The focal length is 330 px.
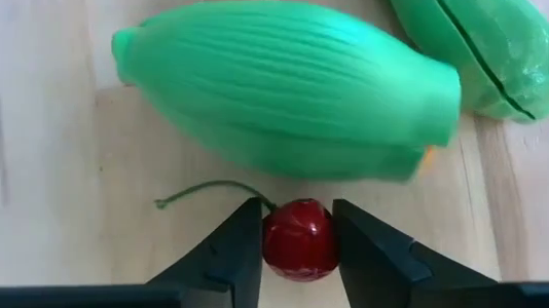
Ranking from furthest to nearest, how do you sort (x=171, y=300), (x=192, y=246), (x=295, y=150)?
(x=192, y=246)
(x=295, y=150)
(x=171, y=300)

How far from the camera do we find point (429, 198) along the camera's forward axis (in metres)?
0.117

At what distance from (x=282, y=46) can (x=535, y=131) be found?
0.336 ft

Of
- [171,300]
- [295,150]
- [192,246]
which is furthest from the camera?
[192,246]

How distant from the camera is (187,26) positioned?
81 millimetres

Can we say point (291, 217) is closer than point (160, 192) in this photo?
Yes

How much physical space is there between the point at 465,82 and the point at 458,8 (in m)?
0.021

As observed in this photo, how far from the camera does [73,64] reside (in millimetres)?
117

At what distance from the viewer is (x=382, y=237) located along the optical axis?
0.076 meters

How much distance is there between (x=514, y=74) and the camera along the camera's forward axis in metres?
0.095

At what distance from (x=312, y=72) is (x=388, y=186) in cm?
6.0

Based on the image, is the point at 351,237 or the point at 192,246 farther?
the point at 192,246

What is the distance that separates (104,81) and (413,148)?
103mm

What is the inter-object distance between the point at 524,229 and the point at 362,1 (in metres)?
0.100

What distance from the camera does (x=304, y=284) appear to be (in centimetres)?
11.5

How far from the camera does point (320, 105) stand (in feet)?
0.251

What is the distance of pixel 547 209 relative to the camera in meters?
0.118

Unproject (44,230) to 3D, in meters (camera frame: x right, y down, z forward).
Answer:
(-0.080, 0.027, 0.114)

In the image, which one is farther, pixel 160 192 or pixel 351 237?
pixel 160 192

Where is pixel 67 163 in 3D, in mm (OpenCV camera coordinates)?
(-72, 3, 115)

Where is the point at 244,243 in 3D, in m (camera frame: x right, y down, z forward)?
(-0.007, 0.020, 0.072)

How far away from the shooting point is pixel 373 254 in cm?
7.4

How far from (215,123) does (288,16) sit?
3.1cm
